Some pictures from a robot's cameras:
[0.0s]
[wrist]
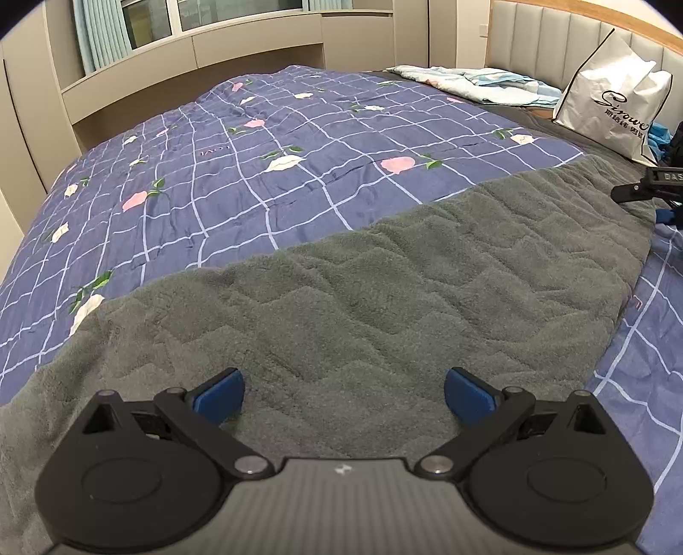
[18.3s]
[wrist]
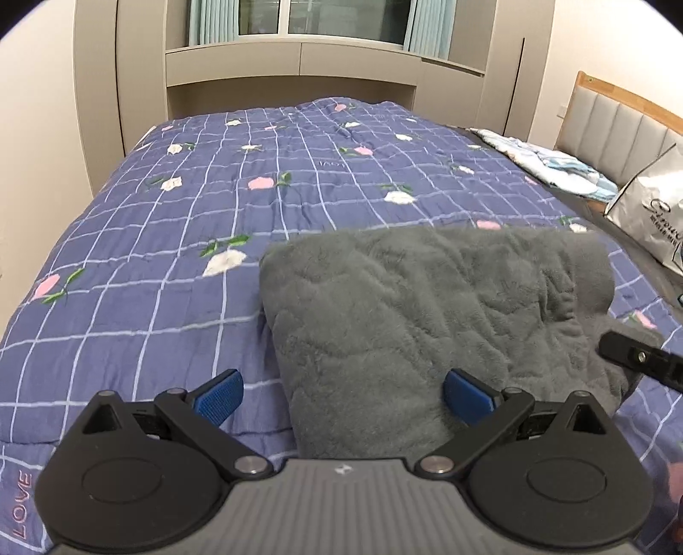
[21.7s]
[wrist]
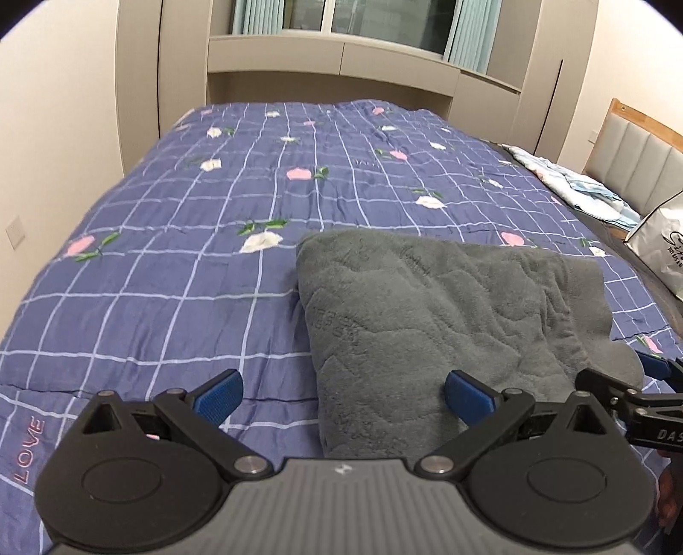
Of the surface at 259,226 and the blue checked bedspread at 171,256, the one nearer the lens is the blue checked bedspread at 171,256.
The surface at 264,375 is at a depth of 9 inches.
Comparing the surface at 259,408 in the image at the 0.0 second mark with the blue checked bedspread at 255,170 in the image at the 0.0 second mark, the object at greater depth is the blue checked bedspread at 255,170 in the image at the 0.0 second mark.
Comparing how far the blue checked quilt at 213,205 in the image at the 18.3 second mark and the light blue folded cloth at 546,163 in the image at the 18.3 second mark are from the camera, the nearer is the blue checked quilt.
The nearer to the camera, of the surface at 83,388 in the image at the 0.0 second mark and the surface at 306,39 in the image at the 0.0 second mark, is the surface at 83,388 in the image at the 0.0 second mark.
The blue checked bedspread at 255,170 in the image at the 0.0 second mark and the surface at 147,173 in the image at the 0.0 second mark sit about 9 inches from each other.
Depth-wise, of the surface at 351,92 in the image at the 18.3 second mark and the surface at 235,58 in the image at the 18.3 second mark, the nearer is the surface at 235,58 in the image at the 18.3 second mark.
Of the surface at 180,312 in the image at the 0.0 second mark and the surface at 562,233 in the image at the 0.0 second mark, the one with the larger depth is the surface at 562,233 in the image at the 0.0 second mark.
